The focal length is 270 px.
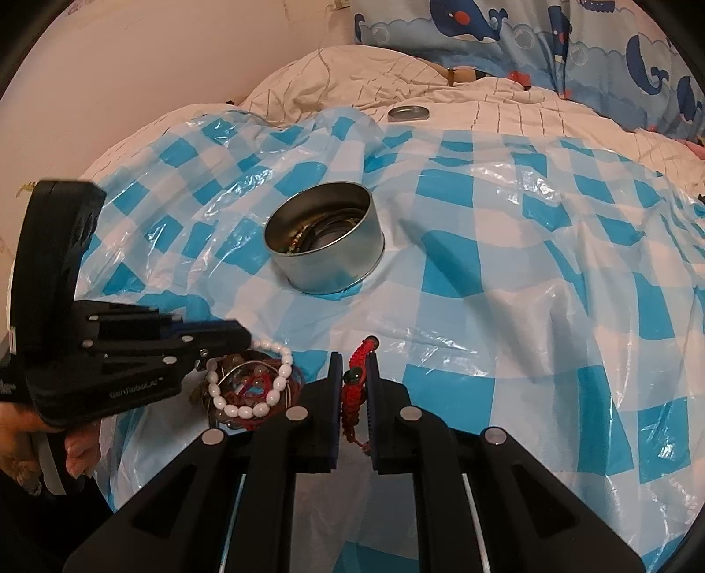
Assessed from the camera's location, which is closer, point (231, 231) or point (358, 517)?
point (358, 517)

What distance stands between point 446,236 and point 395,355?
97 millimetres

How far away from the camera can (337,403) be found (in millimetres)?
89

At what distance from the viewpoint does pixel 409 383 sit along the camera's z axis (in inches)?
6.01

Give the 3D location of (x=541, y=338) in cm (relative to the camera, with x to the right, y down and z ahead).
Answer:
(10.6, 2.4, 12.5)

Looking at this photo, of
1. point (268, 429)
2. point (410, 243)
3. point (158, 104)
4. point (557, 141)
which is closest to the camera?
point (268, 429)

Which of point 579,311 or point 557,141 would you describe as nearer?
point 579,311

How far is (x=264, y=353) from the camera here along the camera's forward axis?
184 millimetres

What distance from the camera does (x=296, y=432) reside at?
0.07 metres

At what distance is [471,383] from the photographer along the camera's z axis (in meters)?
0.14

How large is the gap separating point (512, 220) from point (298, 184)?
0.24m

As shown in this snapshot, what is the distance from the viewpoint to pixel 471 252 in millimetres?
177

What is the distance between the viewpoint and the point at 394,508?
0.10 m

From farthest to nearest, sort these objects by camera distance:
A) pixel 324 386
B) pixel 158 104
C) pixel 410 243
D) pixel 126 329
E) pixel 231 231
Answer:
pixel 158 104
pixel 231 231
pixel 410 243
pixel 126 329
pixel 324 386

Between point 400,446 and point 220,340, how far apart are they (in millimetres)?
127

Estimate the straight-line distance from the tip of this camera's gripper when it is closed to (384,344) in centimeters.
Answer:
4.5

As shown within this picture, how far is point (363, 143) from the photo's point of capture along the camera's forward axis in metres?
0.32

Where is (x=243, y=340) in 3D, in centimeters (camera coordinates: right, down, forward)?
(-7.3, 3.0, 16.8)

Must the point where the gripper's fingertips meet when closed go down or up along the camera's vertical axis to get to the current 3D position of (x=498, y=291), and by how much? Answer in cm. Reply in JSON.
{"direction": "up", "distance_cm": 3.9}

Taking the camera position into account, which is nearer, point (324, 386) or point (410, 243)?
point (324, 386)

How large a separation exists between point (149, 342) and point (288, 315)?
0.12m

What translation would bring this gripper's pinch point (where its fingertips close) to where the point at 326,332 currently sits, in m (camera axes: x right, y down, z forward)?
(-0.021, -0.011, 0.060)

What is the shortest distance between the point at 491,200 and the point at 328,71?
2.506 ft

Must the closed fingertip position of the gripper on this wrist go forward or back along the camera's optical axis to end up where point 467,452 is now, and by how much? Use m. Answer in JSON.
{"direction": "back", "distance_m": 0.063}

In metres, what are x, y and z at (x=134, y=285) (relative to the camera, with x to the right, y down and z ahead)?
(-0.308, -0.015, 0.289)

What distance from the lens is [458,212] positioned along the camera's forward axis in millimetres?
219

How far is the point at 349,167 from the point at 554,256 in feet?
0.82
